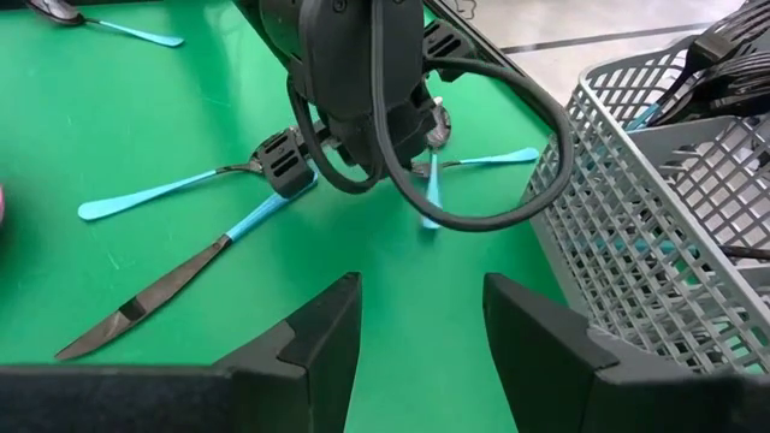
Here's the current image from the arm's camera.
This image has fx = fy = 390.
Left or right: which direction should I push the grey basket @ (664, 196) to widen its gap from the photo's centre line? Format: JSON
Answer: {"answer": "right"}
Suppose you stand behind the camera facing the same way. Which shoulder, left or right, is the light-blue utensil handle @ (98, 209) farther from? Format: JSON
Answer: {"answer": "right"}
